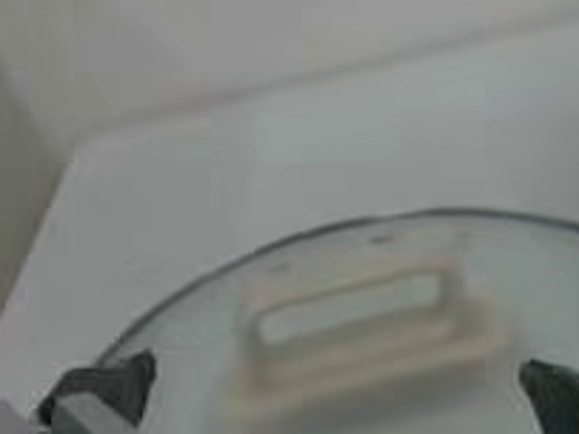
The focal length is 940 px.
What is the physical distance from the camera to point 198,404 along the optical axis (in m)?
0.396

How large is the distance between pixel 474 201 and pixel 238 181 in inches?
6.12

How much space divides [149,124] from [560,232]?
1.154ft

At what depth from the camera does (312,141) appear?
1.977 feet

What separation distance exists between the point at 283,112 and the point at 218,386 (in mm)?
295

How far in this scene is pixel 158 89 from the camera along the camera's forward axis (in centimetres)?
70.4

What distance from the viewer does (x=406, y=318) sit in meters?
0.352

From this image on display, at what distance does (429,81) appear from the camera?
2.092 feet

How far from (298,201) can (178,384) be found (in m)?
0.158

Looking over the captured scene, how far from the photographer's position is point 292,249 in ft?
1.572

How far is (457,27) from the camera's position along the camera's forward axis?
0.680 metres

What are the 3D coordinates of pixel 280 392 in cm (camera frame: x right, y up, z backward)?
(-0.3, -6.4, -35.1)

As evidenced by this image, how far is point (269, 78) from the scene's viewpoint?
0.699m

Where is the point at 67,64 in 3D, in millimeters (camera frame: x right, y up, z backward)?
(-165, 114, -695)

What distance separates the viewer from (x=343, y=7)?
674mm

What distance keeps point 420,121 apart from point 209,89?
0.613ft

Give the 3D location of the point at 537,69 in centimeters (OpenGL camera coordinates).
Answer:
(16.4, 9.7, -61.1)
